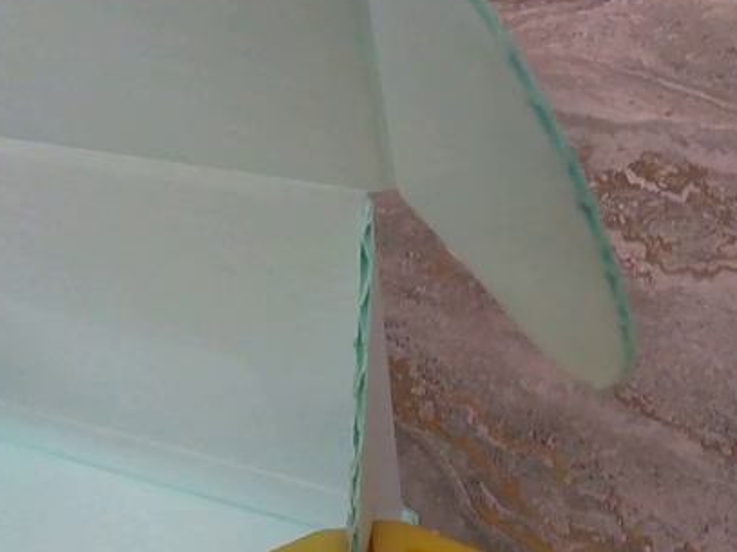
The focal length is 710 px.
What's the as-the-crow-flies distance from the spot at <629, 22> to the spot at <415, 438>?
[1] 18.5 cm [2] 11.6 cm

[1]

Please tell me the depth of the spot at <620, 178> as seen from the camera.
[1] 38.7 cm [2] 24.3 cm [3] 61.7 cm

[2]

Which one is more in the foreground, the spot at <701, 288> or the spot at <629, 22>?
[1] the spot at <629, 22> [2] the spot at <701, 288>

[2]

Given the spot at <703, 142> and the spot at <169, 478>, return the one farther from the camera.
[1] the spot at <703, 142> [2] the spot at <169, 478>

[1]

